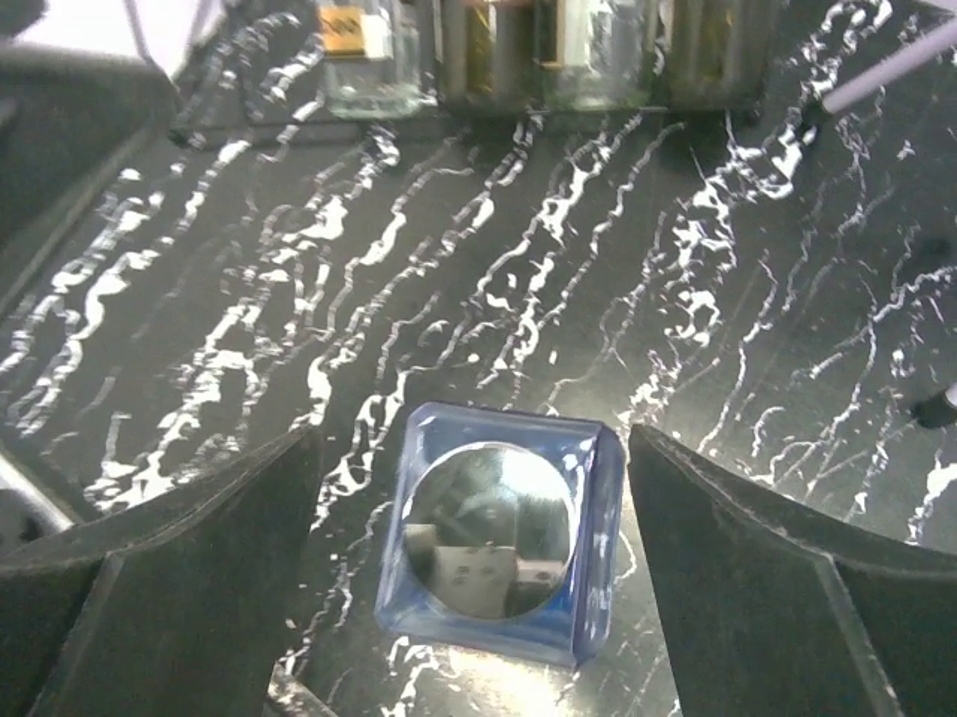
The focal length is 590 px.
The bottle @ column 370, row 36 is located 0.393 metres from the end effector's fingertips.
